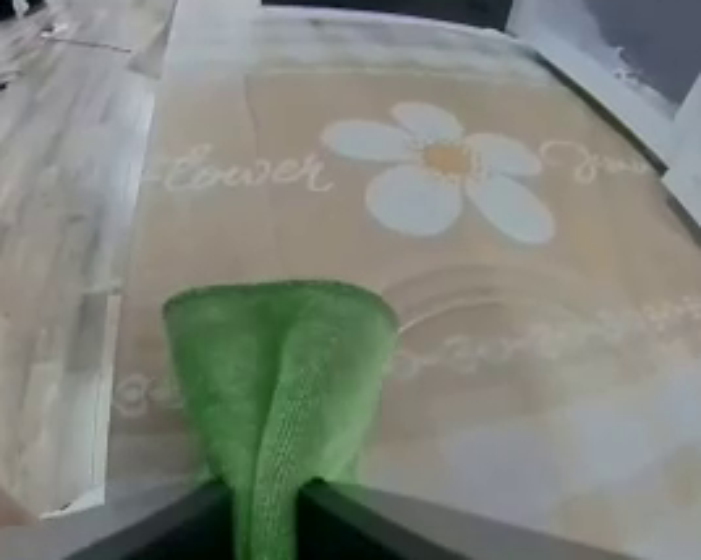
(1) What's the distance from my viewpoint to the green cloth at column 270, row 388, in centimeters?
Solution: 10.6
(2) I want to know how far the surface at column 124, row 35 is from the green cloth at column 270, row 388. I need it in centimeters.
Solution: 316.3
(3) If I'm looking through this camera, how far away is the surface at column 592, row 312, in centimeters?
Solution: 22.6
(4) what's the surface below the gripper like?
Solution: it's a beige covering printed with a big white flower and some lettering.
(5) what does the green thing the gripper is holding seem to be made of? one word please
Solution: fabric
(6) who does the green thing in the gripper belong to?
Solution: can't tell from the photo
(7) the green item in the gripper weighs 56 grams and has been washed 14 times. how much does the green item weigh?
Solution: 56 grams
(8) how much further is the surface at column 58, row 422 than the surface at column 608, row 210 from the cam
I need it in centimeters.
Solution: 45.4
